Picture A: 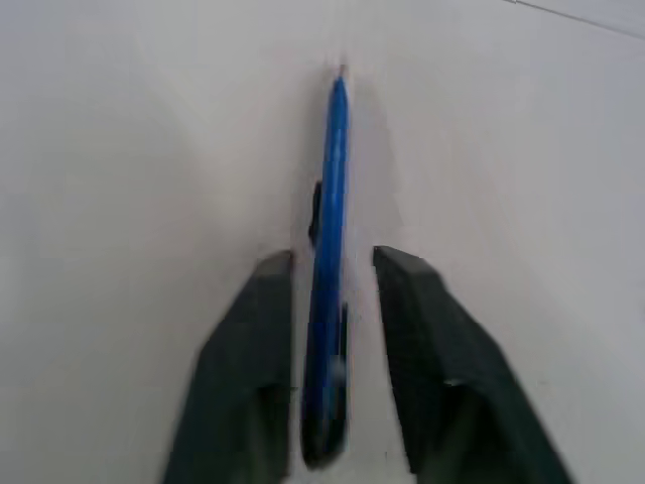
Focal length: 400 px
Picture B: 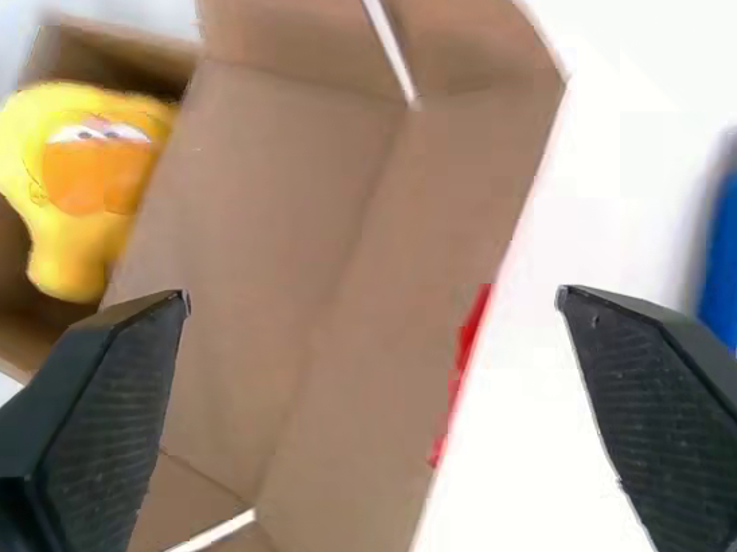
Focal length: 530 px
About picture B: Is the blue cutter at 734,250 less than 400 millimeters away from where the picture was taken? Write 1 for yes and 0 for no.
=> 1
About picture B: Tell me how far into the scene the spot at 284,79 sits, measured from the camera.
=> Roughly 237 millimeters
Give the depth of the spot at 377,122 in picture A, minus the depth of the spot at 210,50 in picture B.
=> -101 millimeters
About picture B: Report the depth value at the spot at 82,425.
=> Roughly 61 millimeters
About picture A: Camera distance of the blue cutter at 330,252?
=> Roughly 95 millimeters
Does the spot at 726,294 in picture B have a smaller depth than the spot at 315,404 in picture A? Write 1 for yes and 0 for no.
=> 0
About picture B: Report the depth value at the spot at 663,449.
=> Roughly 73 millimeters
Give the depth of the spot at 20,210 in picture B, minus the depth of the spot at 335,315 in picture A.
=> 141 millimeters
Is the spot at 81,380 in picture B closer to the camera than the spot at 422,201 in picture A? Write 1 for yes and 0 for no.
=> 1
